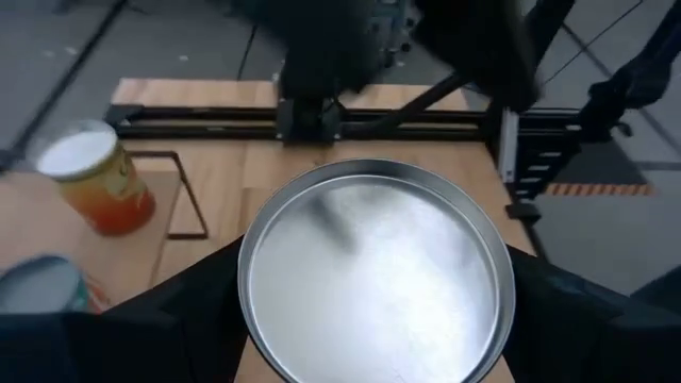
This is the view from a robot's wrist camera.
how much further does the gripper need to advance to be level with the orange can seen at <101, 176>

approximately 186 mm

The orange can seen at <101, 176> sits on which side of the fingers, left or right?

left

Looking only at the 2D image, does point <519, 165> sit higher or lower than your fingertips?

higher

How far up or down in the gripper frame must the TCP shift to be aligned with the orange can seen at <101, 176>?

30 mm down

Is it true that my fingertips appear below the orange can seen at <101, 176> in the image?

yes

